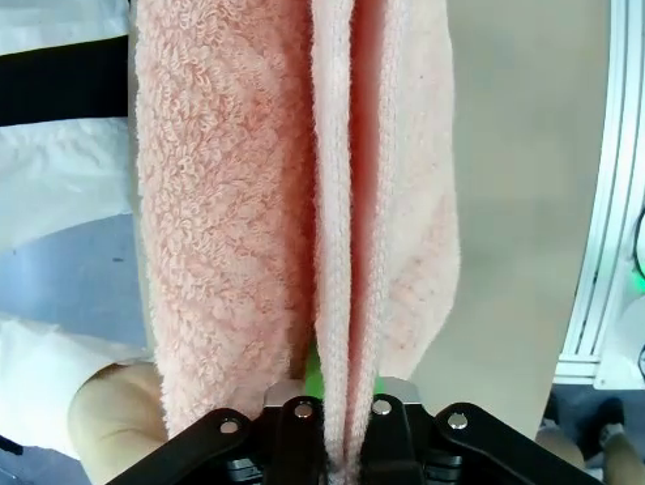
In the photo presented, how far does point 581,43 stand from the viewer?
1.478 feet

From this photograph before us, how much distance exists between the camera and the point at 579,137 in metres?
0.484

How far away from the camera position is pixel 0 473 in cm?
243.6

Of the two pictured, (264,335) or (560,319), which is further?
(560,319)

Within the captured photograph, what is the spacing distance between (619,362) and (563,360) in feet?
0.341

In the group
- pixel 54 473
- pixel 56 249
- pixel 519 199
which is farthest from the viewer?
pixel 54 473

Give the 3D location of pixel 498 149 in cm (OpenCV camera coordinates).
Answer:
(20.0, -10.5, 50.8)

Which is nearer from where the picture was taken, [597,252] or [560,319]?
[560,319]

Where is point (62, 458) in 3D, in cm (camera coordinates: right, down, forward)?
(-146.7, 121.4, 218.3)

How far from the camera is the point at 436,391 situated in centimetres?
61.9

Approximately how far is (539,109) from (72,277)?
72.51 inches

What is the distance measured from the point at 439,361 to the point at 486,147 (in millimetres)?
285

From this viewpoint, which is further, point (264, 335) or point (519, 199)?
point (519, 199)

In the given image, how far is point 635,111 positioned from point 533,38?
257 millimetres

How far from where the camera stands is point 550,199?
51.3cm

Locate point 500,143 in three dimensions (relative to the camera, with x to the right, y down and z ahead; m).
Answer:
(0.203, -0.113, 0.506)

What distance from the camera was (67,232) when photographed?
1.711 metres

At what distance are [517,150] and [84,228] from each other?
5.433 ft

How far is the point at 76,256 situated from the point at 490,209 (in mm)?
1697

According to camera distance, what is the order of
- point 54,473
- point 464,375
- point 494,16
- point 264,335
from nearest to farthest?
point 264,335
point 494,16
point 464,375
point 54,473

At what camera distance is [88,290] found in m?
1.773

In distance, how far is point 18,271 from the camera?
71.99 inches

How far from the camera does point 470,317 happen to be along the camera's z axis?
57.7 cm
